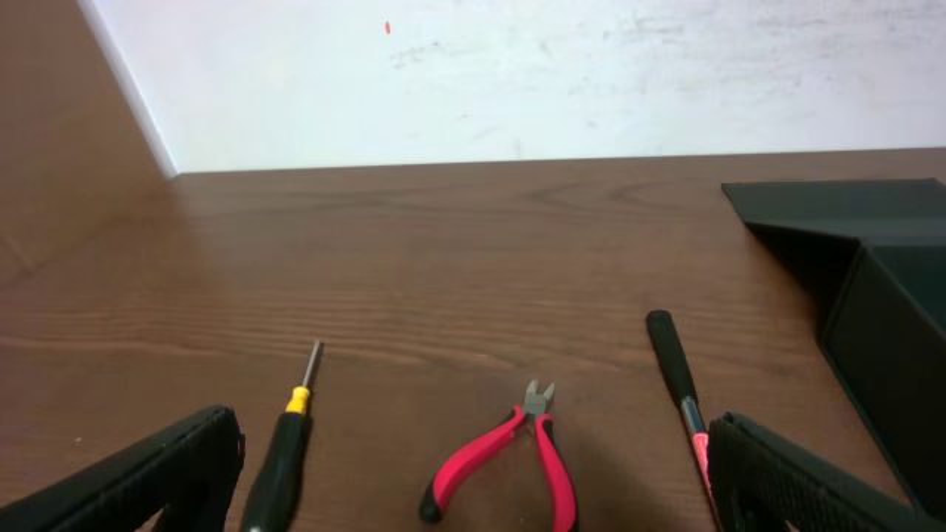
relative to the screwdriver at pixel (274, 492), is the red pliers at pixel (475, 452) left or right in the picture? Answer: Right.
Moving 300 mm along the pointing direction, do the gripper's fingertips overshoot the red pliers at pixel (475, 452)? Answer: Yes.
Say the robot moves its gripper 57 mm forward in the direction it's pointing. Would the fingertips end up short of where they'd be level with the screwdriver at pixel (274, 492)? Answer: Yes.
